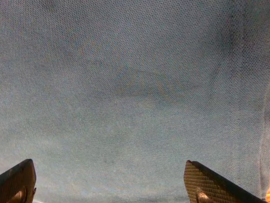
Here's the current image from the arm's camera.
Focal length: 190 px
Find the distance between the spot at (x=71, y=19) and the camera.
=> Estimated at 12.0 centimeters.
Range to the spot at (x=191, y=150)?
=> Roughly 17.0 centimeters from the viewpoint.
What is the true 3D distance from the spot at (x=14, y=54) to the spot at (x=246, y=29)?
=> Around 16.0 centimeters, point to point.
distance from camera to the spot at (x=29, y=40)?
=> Maybe 12.6 centimeters.
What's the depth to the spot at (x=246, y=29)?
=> 12.1 centimeters from the camera.
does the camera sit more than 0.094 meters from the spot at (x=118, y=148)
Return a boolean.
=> True
